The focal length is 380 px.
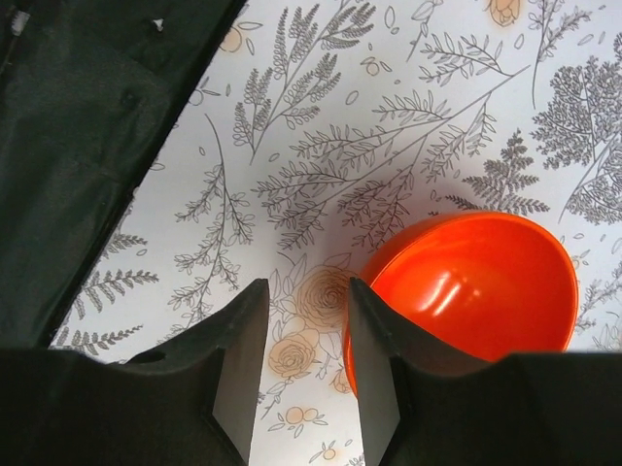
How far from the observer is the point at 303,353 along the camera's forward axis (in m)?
0.221

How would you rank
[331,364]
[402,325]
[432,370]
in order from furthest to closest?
[331,364]
[402,325]
[432,370]

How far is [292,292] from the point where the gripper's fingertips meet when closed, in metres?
0.061

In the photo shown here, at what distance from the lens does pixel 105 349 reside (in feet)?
0.649

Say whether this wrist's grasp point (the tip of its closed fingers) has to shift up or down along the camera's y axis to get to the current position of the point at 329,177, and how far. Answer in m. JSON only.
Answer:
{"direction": "up", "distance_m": 0.049}

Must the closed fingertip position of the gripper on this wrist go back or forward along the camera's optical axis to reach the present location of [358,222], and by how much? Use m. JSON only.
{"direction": "forward", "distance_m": 0.054}

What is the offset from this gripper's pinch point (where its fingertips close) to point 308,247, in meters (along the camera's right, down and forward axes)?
(0.000, -0.014, 0.053)

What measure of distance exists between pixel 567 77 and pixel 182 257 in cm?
22.3

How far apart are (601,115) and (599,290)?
4.52 inches

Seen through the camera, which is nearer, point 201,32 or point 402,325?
point 402,325

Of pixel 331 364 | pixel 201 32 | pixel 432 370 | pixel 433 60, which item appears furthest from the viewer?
pixel 331 364

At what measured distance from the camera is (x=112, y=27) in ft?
0.517

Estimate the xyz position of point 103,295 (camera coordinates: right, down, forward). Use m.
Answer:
(-0.104, 0.029, 0.189)

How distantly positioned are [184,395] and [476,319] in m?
0.171

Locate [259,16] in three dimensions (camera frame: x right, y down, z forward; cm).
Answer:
(-2.3, -9.7, 16.6)

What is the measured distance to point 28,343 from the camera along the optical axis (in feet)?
0.625

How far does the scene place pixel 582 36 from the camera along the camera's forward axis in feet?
0.646

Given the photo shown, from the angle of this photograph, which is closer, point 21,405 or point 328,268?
point 21,405

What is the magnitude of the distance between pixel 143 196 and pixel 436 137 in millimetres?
149

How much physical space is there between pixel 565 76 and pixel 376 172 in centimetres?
11.4

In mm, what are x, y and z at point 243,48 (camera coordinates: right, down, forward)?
(-30, -84, 168)

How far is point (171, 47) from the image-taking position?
6.46 inches

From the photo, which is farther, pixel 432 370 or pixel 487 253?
pixel 487 253

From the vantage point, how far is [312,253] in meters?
0.204

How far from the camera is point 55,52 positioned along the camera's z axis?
15.6 centimetres

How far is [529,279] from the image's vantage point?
175mm

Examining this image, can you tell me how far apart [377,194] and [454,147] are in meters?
0.048
